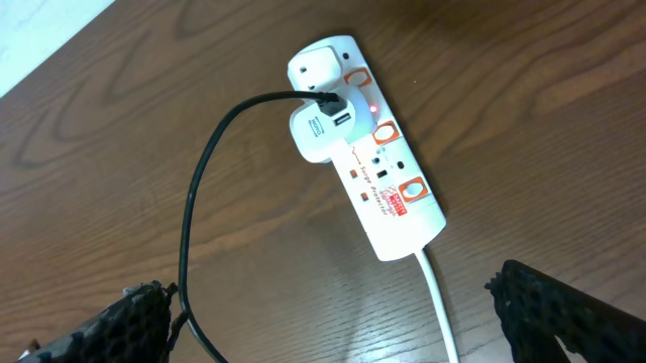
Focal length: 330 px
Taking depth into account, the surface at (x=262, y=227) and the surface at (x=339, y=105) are 16 cm apart.
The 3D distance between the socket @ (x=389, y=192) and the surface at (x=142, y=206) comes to 30 cm.
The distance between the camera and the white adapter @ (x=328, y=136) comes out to 26 cm.
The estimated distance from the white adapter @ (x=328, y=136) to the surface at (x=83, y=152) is 36 cm.
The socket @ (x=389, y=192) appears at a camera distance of 28 cm.
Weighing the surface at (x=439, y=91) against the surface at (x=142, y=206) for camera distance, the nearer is the surface at (x=439, y=91).
